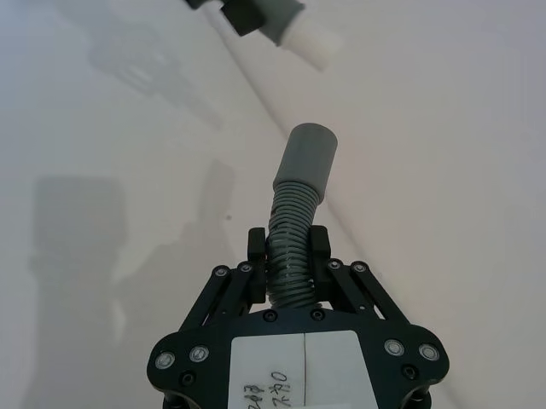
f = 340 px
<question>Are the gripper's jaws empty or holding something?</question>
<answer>Holding something</answer>
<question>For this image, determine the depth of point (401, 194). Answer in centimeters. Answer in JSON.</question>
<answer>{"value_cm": 35.4}</answer>
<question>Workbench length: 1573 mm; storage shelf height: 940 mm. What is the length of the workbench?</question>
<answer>The workbench is 1573 mm long.</answer>
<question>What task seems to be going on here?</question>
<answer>Handling a hose</answer>
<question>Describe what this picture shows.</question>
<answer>A black gripper holds a ribbed grey hose with a smooth end in front of a plain pale surface, with part of another grey and white object blurred at the top.</answer>
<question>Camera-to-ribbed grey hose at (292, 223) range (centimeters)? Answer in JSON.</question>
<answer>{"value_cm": 16.4}</answer>
